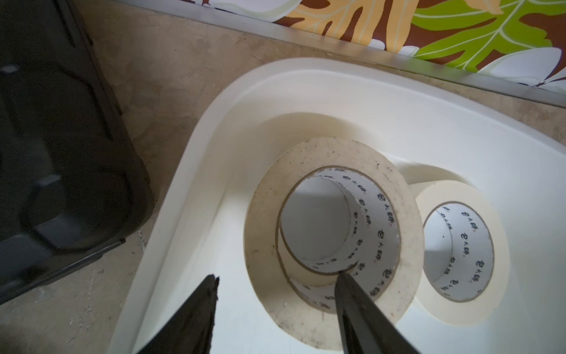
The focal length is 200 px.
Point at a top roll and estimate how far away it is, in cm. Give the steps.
Location: (334, 153)
Edges: (250, 281), (414, 199)
Span in the image = √((414 − 250)² + (281 − 199)²) = 183 px
Actual span ≈ 11.4 cm
Distance = focal length × actual span / span in the image = 200 × 11.4 / 183 = 12.5 cm
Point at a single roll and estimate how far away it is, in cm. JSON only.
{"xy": [450, 191], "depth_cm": 18.1}
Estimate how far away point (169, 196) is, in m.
0.092
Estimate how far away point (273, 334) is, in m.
0.171
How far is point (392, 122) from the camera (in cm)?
15.4
